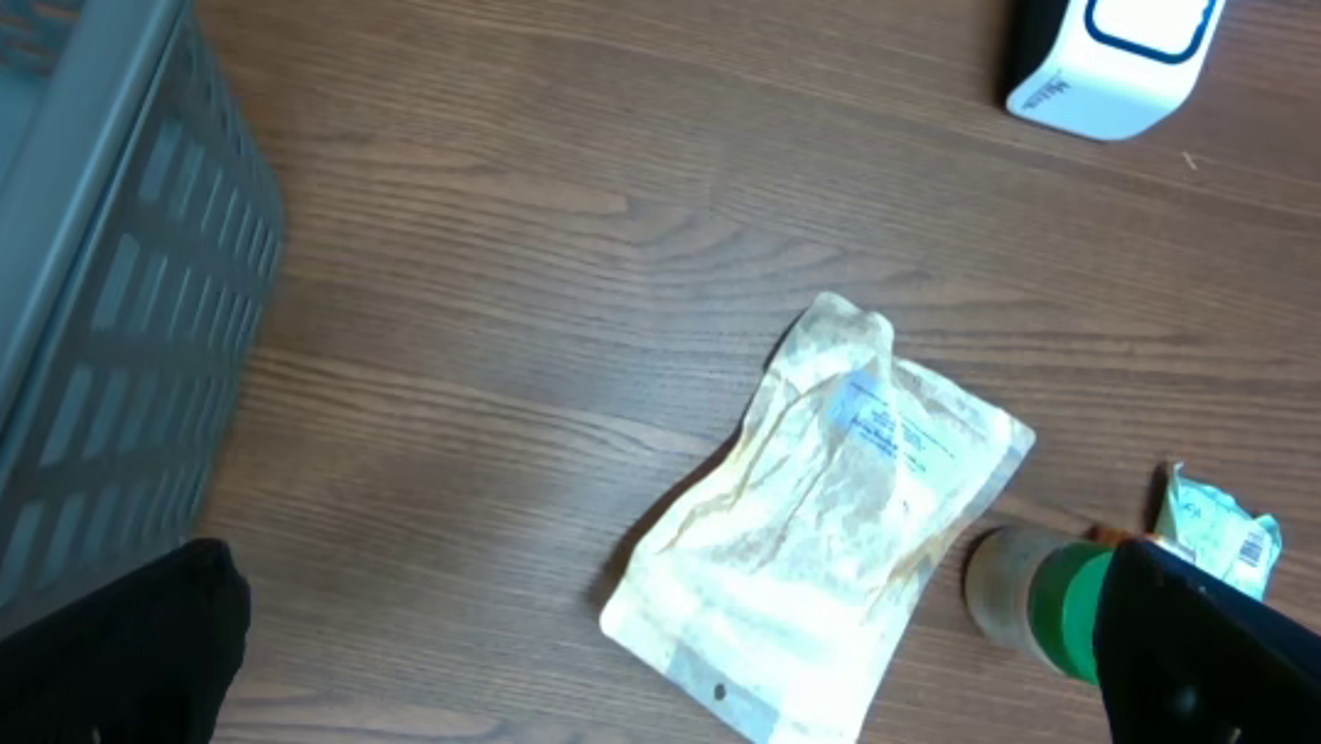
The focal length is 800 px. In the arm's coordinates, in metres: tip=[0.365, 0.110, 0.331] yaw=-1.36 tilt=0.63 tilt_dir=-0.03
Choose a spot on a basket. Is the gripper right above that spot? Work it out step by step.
Basket: pixel (67, 202)
Spot straight below the gripper: (524, 466)
Error right in the picture ≈ -0.101 m
Error up in the picture ≈ 0.062 m
Picture right, in the arm's axes = (cos(yaw), sin(yaw)) = (cos(-1.36), sin(-1.36)) = (0.209, -0.978)
Picture up, in the arm's axes = (-sin(yaw), cos(yaw)) = (0.978, 0.209)
Move = error right × picture right + error up × picture up = -0.101 × (0.209, -0.978) + 0.062 × (0.978, 0.209) = (0.040, 0.112) m
New position = tip + move = (0.365, 0.110) + (0.040, 0.112) = (0.405, 0.222) m
Distance to move = √(0.040² + 0.112²) = 0.119 m
Lined up (within 0.02 m)? 0.119 ≥ 0.02, so no
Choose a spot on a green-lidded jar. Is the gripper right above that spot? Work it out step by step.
Green-lidded jar: pixel (1037, 570)
Spot straight below the gripper: (524, 466)
Error right in the picture ≈ 0.244 m
Error up in the picture ≈ -0.048 m
Picture right, in the arm's axes = (cos(yaw), sin(yaw)) = (cos(-1.36), sin(-1.36)) = (0.209, -0.978)
Picture up, in the arm's axes = (-sin(yaw), cos(yaw)) = (0.978, 0.209)
Move = error right × picture right + error up × picture up = 0.244 × (0.209, -0.978) + (-0.048) × (0.978, 0.209) = (0.004, -0.249) m
New position = tip + move = (0.365, 0.110) + (0.004, -0.249) = (0.369, -0.139) m
Distance to move = √(0.004² + (-0.249)²) = 0.249 m
Lined up (within 0.02 m)? 0.249 ≥ 0.02, so no
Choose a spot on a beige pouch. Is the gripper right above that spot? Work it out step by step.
Beige pouch: pixel (782, 568)
Spot straight below the gripper: (524, 466)
Error right in the picture ≈ 0.133 m
Error up in the picture ≈ -0.052 m
Picture right, in the arm's axes = (cos(yaw), sin(yaw)) = (cos(-1.36), sin(-1.36)) = (0.209, -0.978)
Picture up, in the arm's axes = (-sin(yaw), cos(yaw)) = (0.978, 0.209)
Move = error right × picture right + error up × picture up = 0.133 × (0.209, -0.978) + (-0.052) × (0.978, 0.209) = (-0.023, -0.141) m
New position = tip + move = (0.365, 0.110) + (-0.023, -0.141) = (0.342, -0.031) m
Distance to move = √((-0.023)² + (-0.141)²) = 0.143 m
Lined up (within 0.02 m)? 0.143 ≥ 0.02, so no
